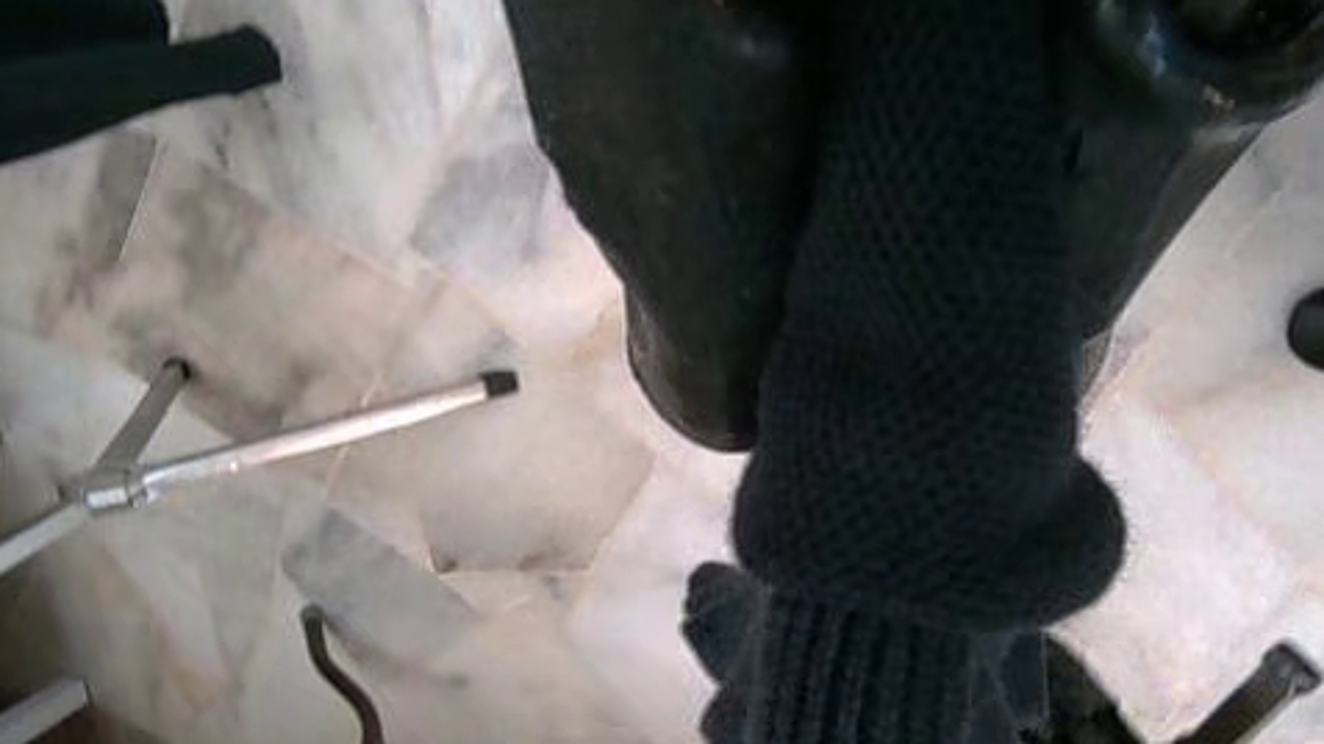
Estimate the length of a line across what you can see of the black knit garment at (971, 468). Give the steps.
Actual size ≈ 2.1 cm
Edges: (762, 432), (1109, 493)
Apparent size = √((1109 - 762)² + (493 - 432)²) = 352 px
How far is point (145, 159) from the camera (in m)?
1.090
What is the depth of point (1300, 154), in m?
0.742
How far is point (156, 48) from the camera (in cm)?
85.4
